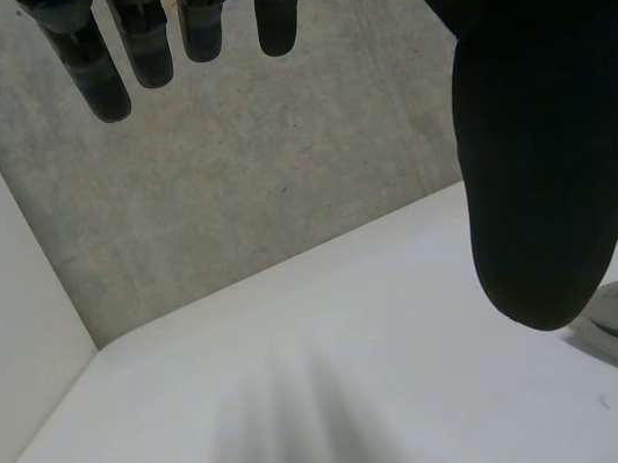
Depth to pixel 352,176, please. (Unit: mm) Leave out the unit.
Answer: 700
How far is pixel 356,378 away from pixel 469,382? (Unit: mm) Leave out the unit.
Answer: 82
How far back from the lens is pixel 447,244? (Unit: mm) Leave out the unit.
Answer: 487
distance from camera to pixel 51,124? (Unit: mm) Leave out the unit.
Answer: 627
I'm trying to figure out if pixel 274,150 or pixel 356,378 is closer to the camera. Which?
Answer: pixel 356,378
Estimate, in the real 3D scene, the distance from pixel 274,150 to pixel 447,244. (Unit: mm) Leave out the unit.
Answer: 305
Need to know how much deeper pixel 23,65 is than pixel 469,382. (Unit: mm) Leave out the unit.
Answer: 351
